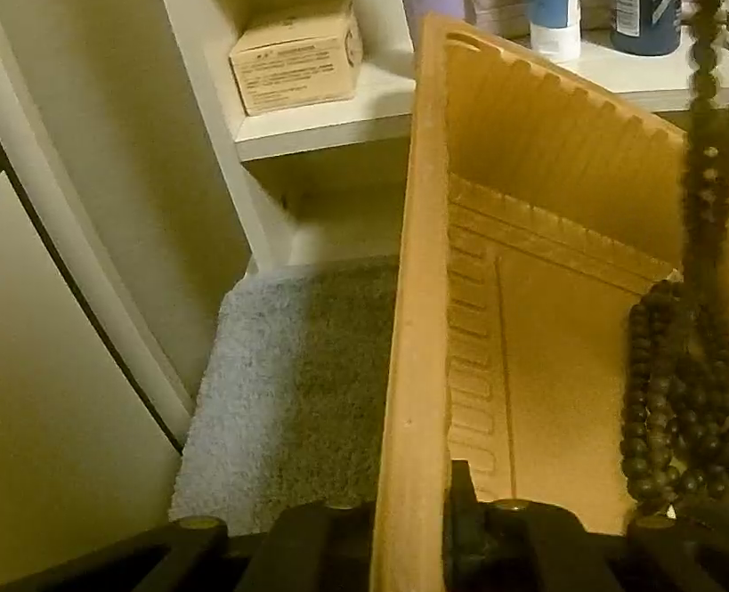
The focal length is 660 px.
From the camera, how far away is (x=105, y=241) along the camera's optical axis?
1.656 ft

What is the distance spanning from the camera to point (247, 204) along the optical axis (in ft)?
1.214

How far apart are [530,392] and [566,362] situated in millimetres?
27

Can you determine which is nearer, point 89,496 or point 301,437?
point 301,437

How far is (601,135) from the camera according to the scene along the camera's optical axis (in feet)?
0.984

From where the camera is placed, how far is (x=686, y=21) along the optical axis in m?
0.348

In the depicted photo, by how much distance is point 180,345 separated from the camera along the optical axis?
1.941ft

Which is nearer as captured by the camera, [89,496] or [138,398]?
[89,496]

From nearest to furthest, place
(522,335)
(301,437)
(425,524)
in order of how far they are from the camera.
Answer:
1. (425,524)
2. (522,335)
3. (301,437)

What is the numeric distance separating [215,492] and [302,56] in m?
0.225

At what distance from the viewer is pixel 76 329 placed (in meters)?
0.479

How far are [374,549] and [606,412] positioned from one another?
0.171 m

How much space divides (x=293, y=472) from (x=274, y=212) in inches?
6.66

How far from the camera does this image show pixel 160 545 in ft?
0.271

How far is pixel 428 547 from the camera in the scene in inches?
4.01

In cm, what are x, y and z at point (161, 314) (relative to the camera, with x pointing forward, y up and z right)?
(56.4, -1.5, -17.9)

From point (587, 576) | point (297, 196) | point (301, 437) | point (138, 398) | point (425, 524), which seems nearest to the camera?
point (587, 576)

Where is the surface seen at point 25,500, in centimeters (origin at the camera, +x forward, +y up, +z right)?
(38.5, -13.3, -22.9)

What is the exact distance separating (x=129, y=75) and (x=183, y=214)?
121 mm

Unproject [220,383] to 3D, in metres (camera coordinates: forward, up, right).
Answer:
(0.350, -0.046, -0.078)

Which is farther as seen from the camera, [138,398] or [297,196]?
[138,398]

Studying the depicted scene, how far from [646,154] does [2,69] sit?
0.390m

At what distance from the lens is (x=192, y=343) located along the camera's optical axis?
0.592 meters
